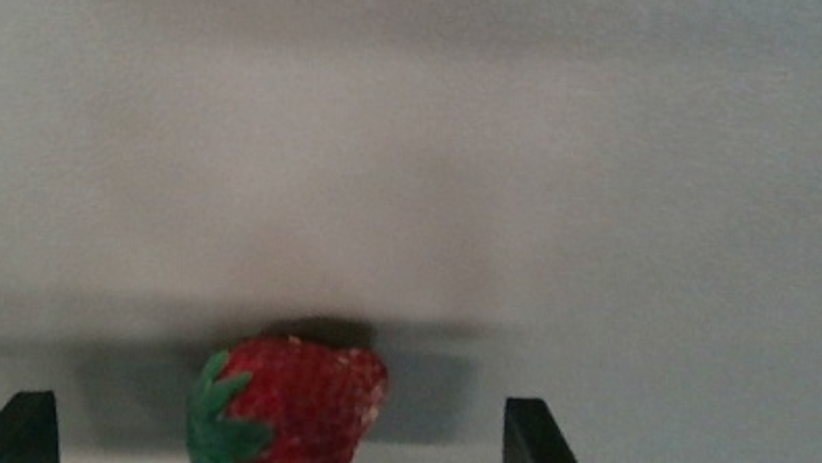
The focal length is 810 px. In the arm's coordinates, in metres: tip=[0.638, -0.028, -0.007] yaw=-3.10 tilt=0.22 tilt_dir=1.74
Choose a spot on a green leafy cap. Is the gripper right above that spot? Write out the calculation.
Green leafy cap: pixel (221, 441)
Where the gripper would land: (288, 418)
Error right in the picture ≈ -0.009 m
Error up in the picture ≈ 0.019 m (as if seen from straight overhead; perspective puts the point's pixel below the landing spot)
Picture right, in the arm's axes = (cos(yaw), sin(yaw)) = (cos(-3.10), sin(-3.10)) = (-0.999, -0.042)
Picture up, in the arm's axes = (-sin(yaw), cos(yaw)) = (0.042, -0.999)
Move = error right · picture right + error up · picture up = -0.009 · (-0.999, -0.042) + 0.019 · (0.042, -0.999) = (0.010, -0.019) m
Goal = tip + move = (0.638, -0.028) + (0.010, -0.019) = (0.648, -0.047) m
Distance to move = √(0.010² + (-0.019)²) = 0.021 m
Lined up (within 0.02 m)? 0.021 ≥ 0.02, so no
